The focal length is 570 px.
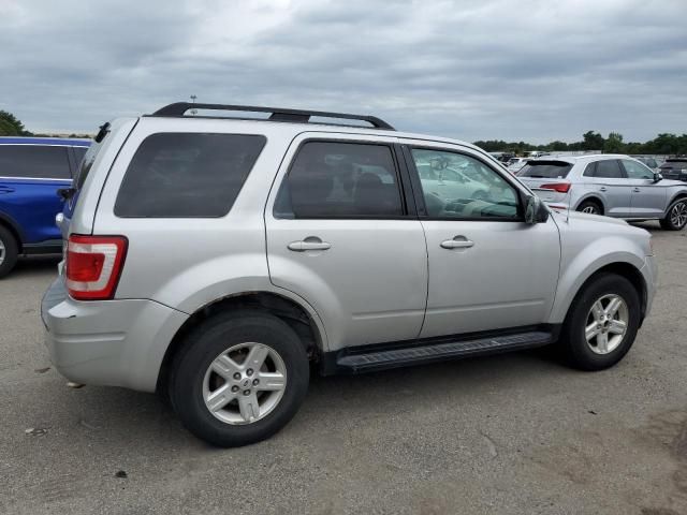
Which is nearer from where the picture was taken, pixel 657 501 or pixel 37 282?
pixel 657 501

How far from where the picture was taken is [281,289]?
3.12m

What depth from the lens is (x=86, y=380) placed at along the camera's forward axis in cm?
292

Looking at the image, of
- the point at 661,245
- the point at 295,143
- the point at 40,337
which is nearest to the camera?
the point at 295,143

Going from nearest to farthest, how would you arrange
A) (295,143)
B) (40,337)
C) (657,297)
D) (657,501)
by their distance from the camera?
1. (657,501)
2. (295,143)
3. (40,337)
4. (657,297)

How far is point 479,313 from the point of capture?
3824 millimetres

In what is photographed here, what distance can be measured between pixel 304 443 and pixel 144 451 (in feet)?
2.90

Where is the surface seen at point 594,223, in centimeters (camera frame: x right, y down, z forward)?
(189, -25, 432)

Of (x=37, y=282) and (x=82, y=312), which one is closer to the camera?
(x=82, y=312)

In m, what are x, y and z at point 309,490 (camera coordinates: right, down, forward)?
(-0.17, 1.15, 2.82)

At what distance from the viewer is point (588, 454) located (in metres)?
3.19

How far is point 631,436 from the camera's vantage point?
3410 millimetres

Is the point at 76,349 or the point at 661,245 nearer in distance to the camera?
the point at 76,349

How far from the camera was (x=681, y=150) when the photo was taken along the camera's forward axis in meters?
70.4

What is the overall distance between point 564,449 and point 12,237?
6.95 m

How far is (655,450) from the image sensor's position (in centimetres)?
325

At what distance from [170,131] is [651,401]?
3.54 metres

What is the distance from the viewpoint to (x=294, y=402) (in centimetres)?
329

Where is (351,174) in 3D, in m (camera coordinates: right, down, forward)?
(0.05, -0.51, 3.48)

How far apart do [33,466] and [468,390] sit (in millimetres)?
2727

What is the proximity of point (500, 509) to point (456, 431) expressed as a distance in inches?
29.7

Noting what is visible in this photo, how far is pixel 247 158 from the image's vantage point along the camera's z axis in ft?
10.5

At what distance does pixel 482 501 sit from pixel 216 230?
74.4 inches
